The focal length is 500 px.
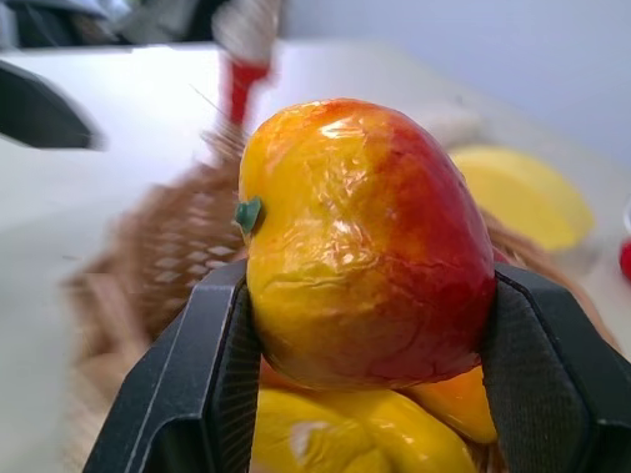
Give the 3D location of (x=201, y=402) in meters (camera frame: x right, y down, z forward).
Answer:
(-0.014, 0.021, 0.060)

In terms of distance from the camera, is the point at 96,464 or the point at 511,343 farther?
the point at 511,343

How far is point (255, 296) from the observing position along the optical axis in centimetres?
8.4

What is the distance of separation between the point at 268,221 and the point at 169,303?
133 mm

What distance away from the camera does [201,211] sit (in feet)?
0.749

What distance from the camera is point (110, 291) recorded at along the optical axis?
14.7 centimetres

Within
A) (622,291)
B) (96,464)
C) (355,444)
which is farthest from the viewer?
(622,291)

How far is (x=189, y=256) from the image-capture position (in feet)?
0.734

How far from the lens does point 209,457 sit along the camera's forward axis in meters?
0.062

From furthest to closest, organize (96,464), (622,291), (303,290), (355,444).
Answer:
1. (622,291)
2. (355,444)
3. (303,290)
4. (96,464)

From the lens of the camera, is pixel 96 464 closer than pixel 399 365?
Yes

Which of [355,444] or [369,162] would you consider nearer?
[369,162]

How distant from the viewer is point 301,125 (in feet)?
0.305

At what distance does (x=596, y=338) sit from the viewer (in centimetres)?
6.7

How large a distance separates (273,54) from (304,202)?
13.6 centimetres

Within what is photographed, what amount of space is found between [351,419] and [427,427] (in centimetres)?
3.6

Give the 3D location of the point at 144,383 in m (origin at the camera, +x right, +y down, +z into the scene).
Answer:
(-0.023, 0.020, 0.065)

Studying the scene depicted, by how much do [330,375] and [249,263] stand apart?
0.081 feet

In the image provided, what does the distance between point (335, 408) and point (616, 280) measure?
335 mm

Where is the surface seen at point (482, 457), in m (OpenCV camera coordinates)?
(0.076, 0.100, 0.218)

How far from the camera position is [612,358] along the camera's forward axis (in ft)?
0.210

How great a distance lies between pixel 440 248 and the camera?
8.1 centimetres
